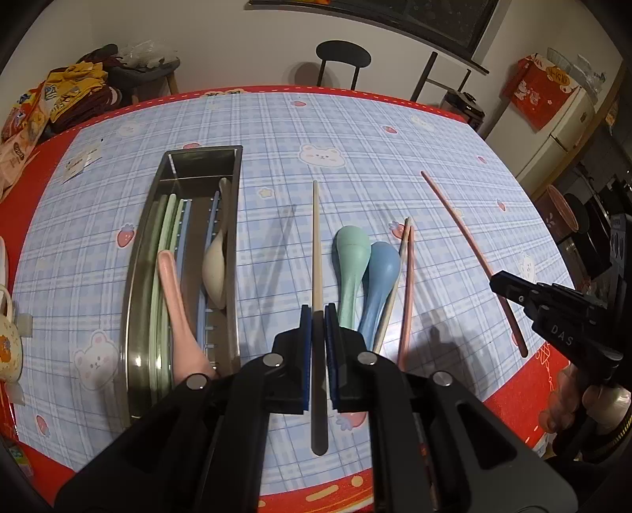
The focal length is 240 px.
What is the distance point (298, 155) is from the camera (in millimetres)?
319

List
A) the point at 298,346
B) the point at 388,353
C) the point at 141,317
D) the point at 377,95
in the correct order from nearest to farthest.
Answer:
the point at 298,346 → the point at 141,317 → the point at 388,353 → the point at 377,95

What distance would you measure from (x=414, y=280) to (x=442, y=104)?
1.387 meters

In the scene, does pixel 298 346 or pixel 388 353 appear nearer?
pixel 298 346

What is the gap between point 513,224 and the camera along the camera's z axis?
0.362 metres

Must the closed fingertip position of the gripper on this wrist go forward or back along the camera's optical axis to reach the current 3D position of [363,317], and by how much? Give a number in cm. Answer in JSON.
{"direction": "forward", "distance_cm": 8.6}

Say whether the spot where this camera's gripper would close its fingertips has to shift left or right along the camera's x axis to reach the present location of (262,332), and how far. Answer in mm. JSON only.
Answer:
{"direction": "left", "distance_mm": 45}

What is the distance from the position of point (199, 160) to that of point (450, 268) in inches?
12.97

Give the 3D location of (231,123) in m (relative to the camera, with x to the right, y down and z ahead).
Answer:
(-0.137, -0.209, 0.336)

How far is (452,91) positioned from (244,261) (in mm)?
1513

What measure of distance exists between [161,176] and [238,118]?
19.8 centimetres

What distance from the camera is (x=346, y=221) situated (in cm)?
27.4

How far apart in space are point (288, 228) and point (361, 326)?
0.124 m

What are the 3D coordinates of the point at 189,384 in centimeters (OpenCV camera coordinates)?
(-4.0, 4.1, 6.0)

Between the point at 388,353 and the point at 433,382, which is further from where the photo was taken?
the point at 388,353

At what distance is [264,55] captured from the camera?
85.8 centimetres

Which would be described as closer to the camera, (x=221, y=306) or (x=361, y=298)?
(x=221, y=306)

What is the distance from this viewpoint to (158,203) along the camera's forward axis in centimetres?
21.5

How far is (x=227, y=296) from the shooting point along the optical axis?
6.58 inches

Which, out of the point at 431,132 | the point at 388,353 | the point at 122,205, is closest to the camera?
the point at 388,353

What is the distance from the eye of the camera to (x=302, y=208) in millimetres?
271

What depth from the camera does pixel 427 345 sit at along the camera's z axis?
0.710 feet

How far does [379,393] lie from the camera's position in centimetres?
6.0

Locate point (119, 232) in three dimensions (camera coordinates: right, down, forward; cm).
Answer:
(-22.4, -2.4, 21.0)

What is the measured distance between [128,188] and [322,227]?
259mm

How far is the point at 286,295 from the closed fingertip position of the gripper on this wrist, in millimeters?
91

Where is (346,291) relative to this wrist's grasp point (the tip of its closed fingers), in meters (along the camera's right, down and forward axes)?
(0.028, 0.000, 0.092)
